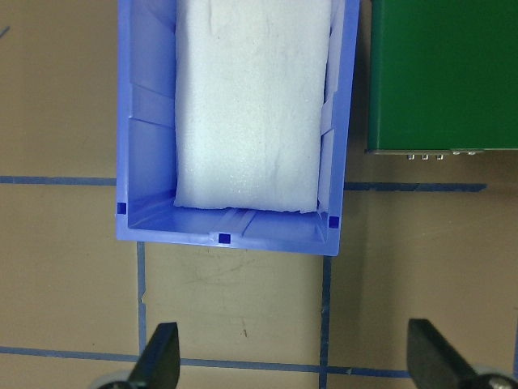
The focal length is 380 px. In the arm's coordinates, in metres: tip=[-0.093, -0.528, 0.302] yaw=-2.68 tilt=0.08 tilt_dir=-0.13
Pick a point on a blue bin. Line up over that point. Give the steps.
Blue bin: at (148, 218)
Spot straight below the gripper: (290, 247)
Error right in the image ≈ -0.141 m
Error up in the image ≈ 0.023 m
Image right, in the arm's axes = (cos(yaw), sin(yaw)) = (cos(-2.68), sin(-2.68)) = (-0.895, -0.445)
Image up, in the arm's axes = (-sin(yaw), cos(yaw)) = (0.445, -0.895)
Move = error right × image right + error up × image up = -0.141 × (-0.895, -0.445) + 0.023 × (0.445, -0.895) = (0.136, 0.042) m
Goal = tip + move = (-0.093, -0.528) + (0.136, 0.042) = (0.043, -0.486) m
Length of the move = √(0.136² + 0.042²) = 0.142 m
Lined up before the move (within 0.02 m)? 0.142 ≥ 0.02, so no
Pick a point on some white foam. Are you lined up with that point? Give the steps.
White foam: at (252, 56)
Spot straight below the gripper: (290, 247)
Error right in the image ≈ -0.039 m
Error up in the image ≈ 0.196 m
Image right, in the arm's axes = (cos(yaw), sin(yaw)) = (cos(-2.68), sin(-2.68)) = (-0.895, -0.445)
Image up, in the arm's axes = (-sin(yaw), cos(yaw)) = (0.445, -0.895)
Move = error right × image right + error up × image up = -0.039 × (-0.895, -0.445) + 0.196 × (0.445, -0.895) = (0.122, -0.158) m
Goal = tip + move = (-0.093, -0.528) + (0.122, -0.158) = (0.029, -0.686) m
Length of the move = √(0.122² + (-0.158)²) = 0.200 m
Lined up (within 0.02 m)? 0.200 ≥ 0.02, so no
